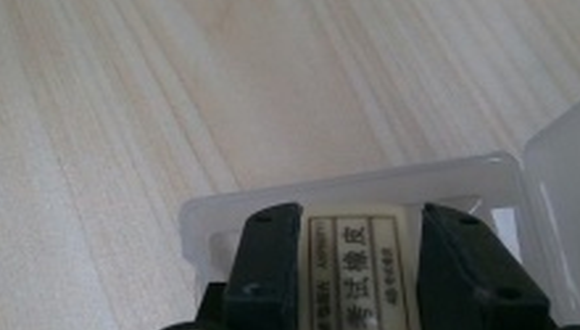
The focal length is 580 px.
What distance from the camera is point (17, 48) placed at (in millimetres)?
161

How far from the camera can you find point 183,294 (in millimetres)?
132

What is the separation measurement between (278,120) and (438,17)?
0.053m

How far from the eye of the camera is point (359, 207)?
0.333 ft

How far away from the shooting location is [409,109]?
5.79 inches

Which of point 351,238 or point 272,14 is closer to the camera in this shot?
point 351,238

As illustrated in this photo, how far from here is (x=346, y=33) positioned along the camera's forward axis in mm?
157

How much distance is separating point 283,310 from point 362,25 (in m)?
0.105

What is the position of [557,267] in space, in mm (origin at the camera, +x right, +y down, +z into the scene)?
(58, 22, 121)

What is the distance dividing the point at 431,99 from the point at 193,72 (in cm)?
6.2

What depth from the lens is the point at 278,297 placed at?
7.1cm

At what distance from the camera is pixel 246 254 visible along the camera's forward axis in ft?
0.268

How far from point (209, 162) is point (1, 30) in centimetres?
7.3

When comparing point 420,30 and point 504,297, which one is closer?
point 504,297

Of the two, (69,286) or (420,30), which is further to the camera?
(420,30)

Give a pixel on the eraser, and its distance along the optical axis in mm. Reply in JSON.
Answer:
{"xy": [351, 289], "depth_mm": 94}

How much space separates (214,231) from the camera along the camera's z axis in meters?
0.137

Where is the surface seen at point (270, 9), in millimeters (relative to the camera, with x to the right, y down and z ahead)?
(-5, -43, 162)
